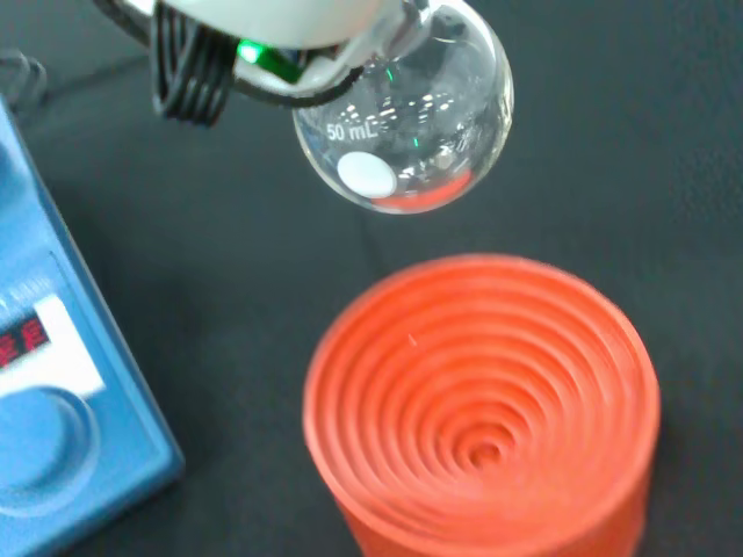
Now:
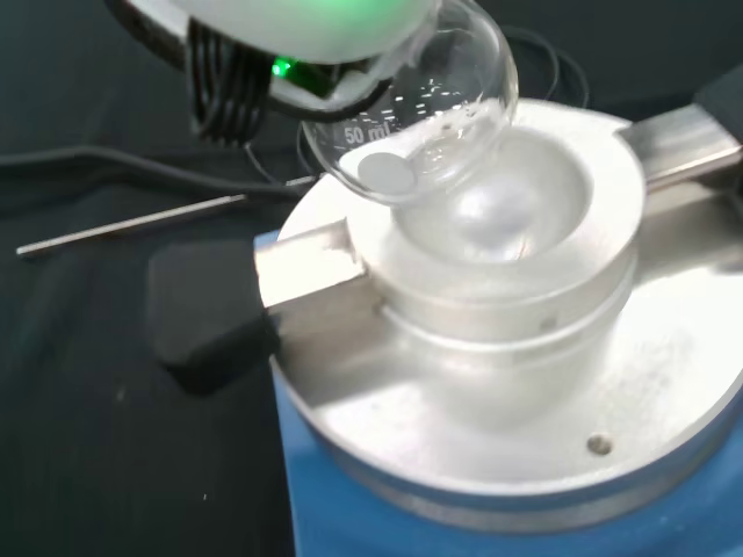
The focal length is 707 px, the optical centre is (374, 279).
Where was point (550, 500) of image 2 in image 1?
out of view
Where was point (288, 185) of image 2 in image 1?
out of view
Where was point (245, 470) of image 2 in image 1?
out of view
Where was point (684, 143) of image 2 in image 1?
out of view
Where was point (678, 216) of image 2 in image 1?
out of view
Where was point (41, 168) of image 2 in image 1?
out of view
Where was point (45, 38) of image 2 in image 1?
out of view
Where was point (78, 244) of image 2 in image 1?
out of view
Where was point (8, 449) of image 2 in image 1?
out of view
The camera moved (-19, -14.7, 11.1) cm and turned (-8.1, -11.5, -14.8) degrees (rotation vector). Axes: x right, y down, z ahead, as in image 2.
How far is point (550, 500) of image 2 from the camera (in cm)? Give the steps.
In image 1: out of view, so can't triangulate
Depth by eye ≈ 16.9 cm
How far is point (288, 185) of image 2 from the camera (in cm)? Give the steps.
In image 1: out of view, so can't triangulate
Depth by eye ≈ 37.6 cm
